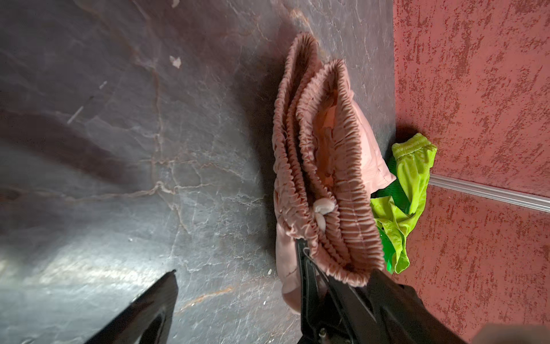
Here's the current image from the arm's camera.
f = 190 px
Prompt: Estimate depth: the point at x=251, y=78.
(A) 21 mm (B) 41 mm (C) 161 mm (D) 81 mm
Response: C

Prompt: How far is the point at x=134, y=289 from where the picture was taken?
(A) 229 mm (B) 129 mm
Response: B

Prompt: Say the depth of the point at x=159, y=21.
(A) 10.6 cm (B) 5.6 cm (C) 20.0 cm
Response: A

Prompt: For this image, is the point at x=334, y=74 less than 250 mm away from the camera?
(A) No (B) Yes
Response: B

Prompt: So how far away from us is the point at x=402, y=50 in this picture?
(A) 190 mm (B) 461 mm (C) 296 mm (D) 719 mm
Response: B

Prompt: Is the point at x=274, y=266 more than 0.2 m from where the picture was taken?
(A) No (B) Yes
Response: B

